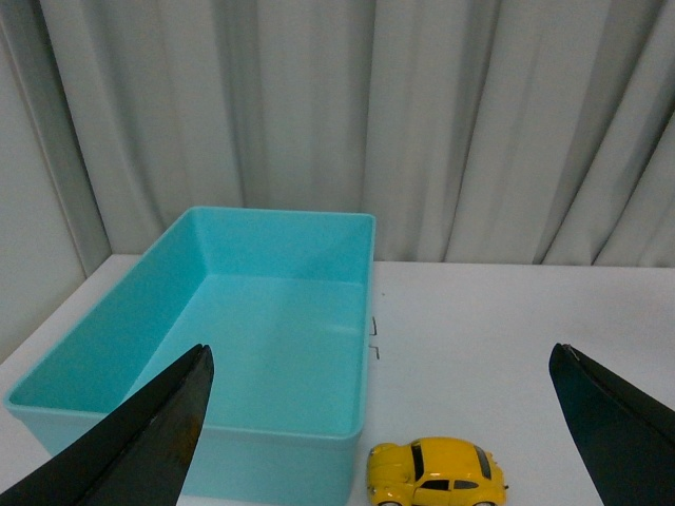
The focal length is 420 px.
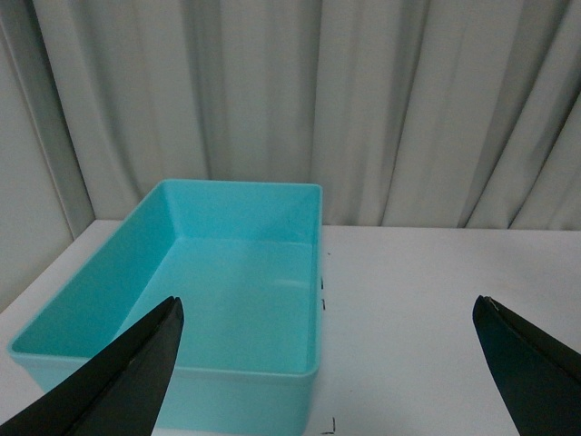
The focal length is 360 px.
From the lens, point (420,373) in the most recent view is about 37.6 centimeters away.
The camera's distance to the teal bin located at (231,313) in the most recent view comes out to 44.1 centimeters.
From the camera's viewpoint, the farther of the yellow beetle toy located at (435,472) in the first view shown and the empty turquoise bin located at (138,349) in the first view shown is the empty turquoise bin.
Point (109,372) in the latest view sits 7.0 centimeters from the camera.
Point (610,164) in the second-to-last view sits 51.8 centimeters from the camera.
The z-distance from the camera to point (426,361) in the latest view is 38.8 centimeters.
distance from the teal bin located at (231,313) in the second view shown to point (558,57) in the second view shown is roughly 51.9 centimeters
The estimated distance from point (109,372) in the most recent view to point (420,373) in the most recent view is 37.3 centimeters.
